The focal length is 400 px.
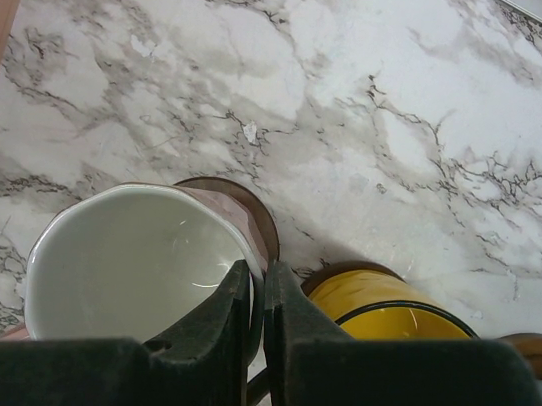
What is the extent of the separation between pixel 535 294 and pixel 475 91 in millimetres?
140

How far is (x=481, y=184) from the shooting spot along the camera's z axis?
252 mm

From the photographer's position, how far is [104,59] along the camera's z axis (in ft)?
0.819

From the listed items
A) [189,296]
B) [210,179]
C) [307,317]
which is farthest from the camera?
[210,179]

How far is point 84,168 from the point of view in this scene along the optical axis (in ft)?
0.824

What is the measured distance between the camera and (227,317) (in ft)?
0.291

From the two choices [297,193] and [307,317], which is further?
[297,193]

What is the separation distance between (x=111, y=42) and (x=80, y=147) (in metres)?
0.068

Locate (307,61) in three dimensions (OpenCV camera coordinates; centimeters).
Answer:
(2.3, -8.9, 25.0)

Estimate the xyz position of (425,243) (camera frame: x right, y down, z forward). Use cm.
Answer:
(10.1, 2.6, 25.3)

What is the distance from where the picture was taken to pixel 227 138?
0.823ft

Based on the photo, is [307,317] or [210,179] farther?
[210,179]

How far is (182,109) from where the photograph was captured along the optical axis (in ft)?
0.821

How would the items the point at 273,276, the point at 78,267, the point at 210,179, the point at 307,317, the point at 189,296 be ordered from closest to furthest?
the point at 307,317 < the point at 273,276 < the point at 78,267 < the point at 189,296 < the point at 210,179

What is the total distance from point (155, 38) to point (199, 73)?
0.114 ft

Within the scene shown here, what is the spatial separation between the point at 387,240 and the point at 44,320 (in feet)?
0.638

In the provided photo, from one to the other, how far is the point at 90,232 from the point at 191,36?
157mm

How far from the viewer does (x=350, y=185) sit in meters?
0.252

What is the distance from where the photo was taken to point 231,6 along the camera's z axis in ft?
0.817

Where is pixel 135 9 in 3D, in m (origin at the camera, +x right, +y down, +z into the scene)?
(-0.084, -0.120, 0.249)

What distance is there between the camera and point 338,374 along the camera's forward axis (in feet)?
0.104

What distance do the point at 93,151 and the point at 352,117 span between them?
16.5 cm

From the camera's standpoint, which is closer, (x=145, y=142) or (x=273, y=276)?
(x=273, y=276)
